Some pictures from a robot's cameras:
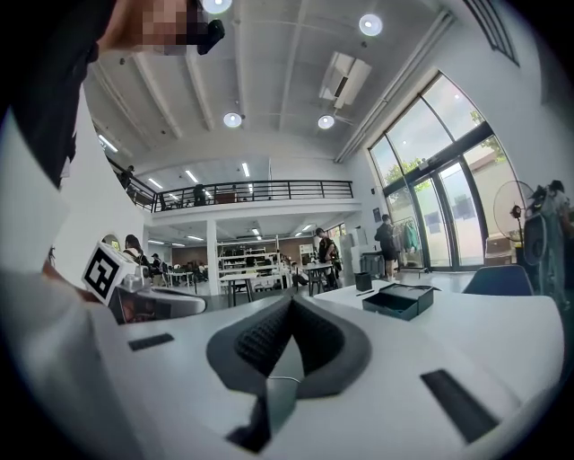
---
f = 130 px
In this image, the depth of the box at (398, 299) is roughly 0.5 m.
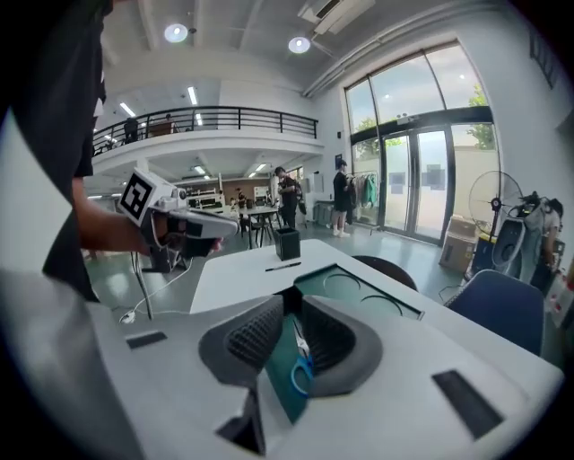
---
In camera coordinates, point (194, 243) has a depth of 0.2 m.
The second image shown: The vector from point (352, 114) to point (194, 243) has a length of 5.0 m.
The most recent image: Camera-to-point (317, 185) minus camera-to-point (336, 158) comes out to 0.7 m.
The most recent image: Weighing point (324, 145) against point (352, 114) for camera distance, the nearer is point (352, 114).
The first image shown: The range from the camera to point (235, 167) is 6.2 m.
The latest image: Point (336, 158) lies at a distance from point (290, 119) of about 2.0 m.
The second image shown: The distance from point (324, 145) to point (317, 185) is 1.4 m.
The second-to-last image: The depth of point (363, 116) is 3.5 m.
